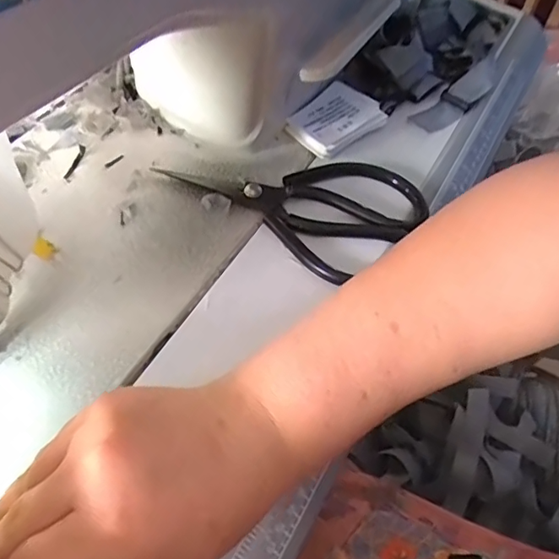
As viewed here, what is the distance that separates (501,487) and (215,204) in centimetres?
42.2

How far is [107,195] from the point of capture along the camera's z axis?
0.35 meters

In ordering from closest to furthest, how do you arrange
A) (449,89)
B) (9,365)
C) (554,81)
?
(9,365) < (449,89) < (554,81)

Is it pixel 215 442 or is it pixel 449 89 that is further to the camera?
pixel 449 89

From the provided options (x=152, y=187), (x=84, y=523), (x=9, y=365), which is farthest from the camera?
(x=152, y=187)

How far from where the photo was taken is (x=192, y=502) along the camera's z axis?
196mm

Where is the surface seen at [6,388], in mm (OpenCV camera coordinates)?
(-144, 57, 272)

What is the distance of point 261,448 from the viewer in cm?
21.7

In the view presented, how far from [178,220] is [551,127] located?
22.11 inches

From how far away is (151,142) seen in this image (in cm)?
37.9

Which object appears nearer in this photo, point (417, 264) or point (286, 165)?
point (417, 264)

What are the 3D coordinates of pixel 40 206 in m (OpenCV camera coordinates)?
(-0.156, -0.047, 0.337)

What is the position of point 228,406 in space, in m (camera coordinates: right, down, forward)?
(-0.022, 0.055, 0.226)

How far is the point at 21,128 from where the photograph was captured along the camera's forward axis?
1.202ft

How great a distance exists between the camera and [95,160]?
0.36 metres

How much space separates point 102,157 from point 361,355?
23.7 centimetres

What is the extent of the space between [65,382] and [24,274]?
0.08 metres

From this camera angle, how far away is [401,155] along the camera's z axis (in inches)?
15.54

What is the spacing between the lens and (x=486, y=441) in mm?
582

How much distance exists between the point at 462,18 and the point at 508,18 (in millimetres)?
74

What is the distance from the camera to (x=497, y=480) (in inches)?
21.14

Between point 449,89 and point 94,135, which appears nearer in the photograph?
point 94,135

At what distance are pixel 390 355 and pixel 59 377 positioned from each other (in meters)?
0.17
